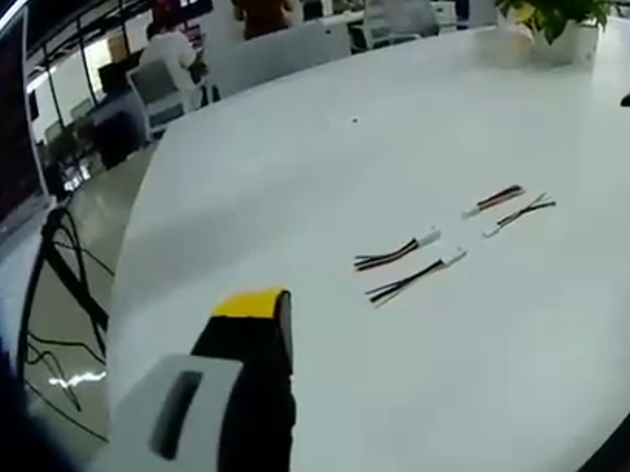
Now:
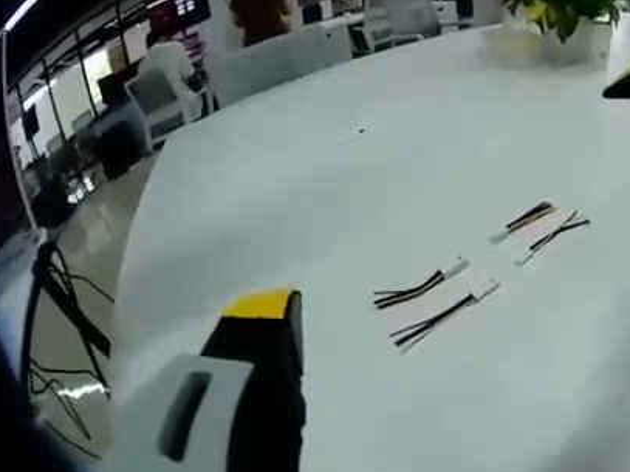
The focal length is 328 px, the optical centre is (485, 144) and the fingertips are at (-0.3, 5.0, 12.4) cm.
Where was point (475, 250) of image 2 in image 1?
[447, 223]
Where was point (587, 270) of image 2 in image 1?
[550, 244]
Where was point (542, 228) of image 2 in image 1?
[511, 207]
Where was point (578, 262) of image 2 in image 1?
[545, 238]
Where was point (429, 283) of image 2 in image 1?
[404, 250]
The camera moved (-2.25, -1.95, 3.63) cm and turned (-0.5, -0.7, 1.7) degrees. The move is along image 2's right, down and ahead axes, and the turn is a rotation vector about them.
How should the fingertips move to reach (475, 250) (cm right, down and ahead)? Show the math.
In image 1: (447, 223)
Lens distortion: too large to triangulate
Depth by eye ≈ 30.3 cm
Right of the camera ≈ -0.9 cm
Down from the camera ≈ 10.2 cm
Offset = (right, down, depth) − fingertips = (-0.9, 10.2, 30.3) − (-0.3, 5.0, 12.4) = (-0.6, 5.2, 17.9) cm
Is that point where the fingertips would close? no
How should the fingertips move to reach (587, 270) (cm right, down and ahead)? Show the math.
In image 1: (550, 244)
Lens distortion: too large to triangulate
Depth by eye ≈ 27.0 cm
Right of the camera ≈ 9.2 cm
Down from the camera ≈ 11.3 cm
Offset = (right, down, depth) − fingertips = (9.2, 11.3, 27.0) − (-0.3, 5.0, 12.4) = (9.5, 6.3, 14.6) cm
Is that point where the fingertips would close? no
